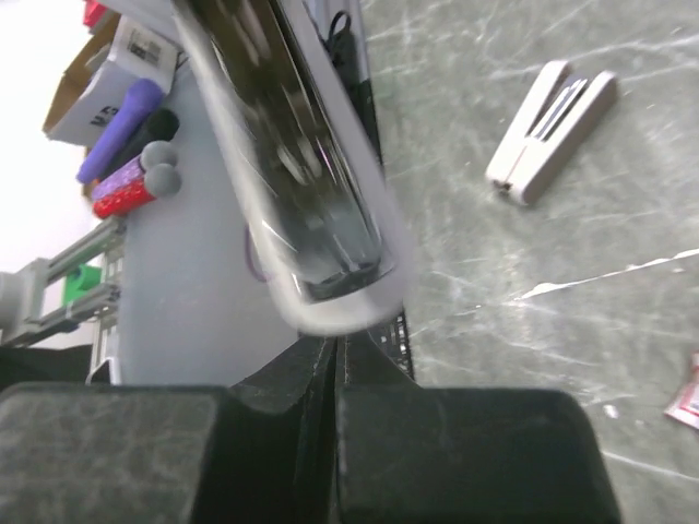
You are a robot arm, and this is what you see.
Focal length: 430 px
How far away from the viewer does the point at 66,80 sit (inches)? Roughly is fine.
Roughly 32 in
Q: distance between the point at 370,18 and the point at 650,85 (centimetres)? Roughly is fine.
Roughly 31 cm
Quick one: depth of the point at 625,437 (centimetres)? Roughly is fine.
Roughly 26 cm
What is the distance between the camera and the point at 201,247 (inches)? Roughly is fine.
Roughly 23 in
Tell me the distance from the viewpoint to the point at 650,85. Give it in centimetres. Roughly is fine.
Roughly 30 cm
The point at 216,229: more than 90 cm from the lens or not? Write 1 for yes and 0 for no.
0
